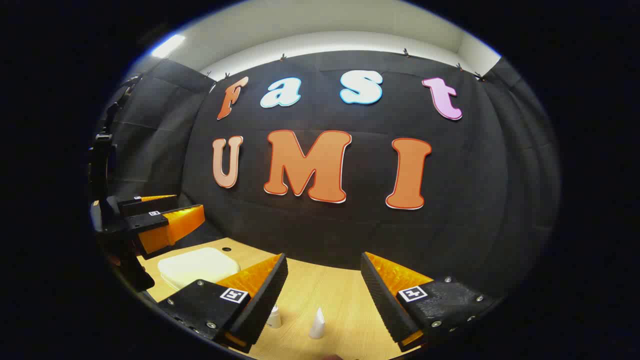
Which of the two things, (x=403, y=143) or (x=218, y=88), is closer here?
(x=403, y=143)

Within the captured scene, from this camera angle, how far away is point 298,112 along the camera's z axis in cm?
63.9

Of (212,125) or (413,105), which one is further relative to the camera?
(212,125)

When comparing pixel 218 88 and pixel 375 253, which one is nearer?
pixel 375 253

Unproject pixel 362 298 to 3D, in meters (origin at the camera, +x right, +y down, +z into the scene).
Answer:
(0.146, 0.466, 0.425)

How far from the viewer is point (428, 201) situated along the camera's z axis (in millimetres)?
519

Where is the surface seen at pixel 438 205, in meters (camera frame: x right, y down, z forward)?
(0.462, 0.092, 0.507)

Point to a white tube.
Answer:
(317, 324)

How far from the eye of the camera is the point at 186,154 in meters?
0.861

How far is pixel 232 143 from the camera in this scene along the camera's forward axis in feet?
2.382

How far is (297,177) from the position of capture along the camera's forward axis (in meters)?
0.633

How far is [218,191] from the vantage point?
769 millimetres

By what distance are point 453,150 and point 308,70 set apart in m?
0.805

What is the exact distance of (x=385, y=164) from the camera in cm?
55.3

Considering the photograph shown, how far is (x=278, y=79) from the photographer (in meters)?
0.680

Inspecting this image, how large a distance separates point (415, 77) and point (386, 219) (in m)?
0.741

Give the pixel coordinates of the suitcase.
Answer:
[197,265]

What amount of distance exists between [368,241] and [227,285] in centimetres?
60.1

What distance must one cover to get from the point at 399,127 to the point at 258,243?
88.7 centimetres
